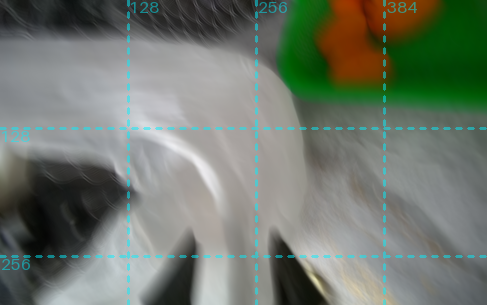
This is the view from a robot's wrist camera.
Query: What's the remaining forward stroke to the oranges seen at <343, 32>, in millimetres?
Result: 253 millimetres
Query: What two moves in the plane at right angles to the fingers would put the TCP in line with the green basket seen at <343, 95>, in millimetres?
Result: right 136 millimetres, then up 48 millimetres
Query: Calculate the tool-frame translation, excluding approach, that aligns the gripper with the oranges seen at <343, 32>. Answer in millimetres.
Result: right 165 millimetres, then up 122 millimetres
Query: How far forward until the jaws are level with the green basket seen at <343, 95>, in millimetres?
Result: 164 millimetres
